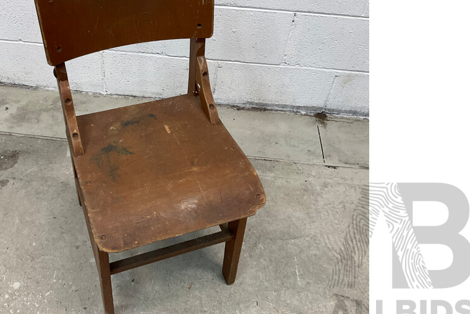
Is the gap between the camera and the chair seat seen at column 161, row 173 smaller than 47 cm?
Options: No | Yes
No

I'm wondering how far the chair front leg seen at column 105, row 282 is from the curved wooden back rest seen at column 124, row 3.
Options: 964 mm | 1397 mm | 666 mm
666 mm

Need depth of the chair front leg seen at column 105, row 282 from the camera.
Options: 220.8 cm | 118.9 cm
118.9 cm

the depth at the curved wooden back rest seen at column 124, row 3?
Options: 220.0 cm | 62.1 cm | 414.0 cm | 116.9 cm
116.9 cm

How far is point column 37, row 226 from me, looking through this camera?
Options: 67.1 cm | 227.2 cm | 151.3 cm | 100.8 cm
151.3 cm

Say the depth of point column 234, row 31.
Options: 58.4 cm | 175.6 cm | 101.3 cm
175.6 cm

